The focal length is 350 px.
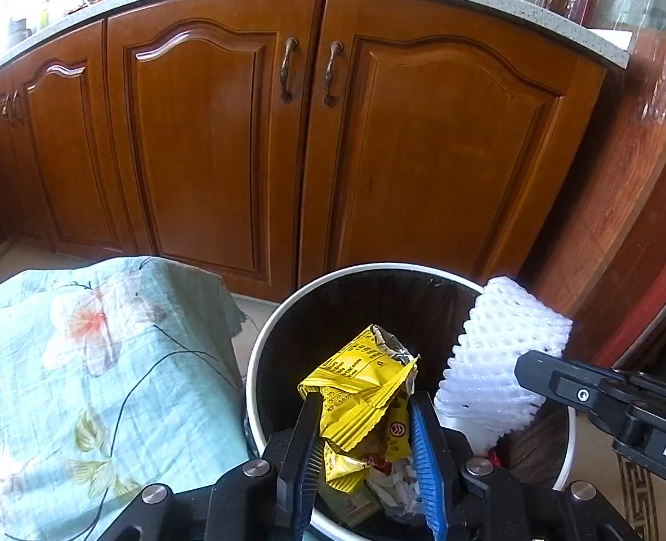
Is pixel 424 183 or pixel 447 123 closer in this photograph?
pixel 447 123

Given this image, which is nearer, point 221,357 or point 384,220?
point 221,357

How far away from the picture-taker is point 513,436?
219 millimetres

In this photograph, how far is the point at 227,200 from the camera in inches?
26.71

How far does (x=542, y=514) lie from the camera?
0.05 m

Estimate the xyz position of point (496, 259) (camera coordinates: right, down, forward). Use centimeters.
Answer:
(32.0, -2.9, 63.3)

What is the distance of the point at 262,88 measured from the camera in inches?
20.59

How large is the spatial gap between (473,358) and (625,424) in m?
0.10

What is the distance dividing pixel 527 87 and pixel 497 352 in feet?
1.56

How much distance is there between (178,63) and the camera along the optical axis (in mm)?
507

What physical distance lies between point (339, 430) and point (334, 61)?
0.53m

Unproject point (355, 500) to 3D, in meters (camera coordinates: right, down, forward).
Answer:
(0.012, 0.148, 0.190)

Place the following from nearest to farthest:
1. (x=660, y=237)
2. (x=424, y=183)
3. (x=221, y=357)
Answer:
(x=221, y=357) → (x=660, y=237) → (x=424, y=183)

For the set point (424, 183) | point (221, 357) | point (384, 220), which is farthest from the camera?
point (384, 220)

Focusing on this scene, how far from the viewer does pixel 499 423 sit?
168 mm

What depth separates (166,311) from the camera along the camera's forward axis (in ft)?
0.78

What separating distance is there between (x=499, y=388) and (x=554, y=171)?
49.9 cm

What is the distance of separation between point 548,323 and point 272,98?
1.761ft

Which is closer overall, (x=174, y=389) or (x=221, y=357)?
(x=174, y=389)

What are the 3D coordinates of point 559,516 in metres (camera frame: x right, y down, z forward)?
(0.050, 0.054, 0.051)

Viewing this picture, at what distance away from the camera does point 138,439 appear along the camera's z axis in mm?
156

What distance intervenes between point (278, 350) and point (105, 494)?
139 millimetres

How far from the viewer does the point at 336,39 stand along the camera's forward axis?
0.45m
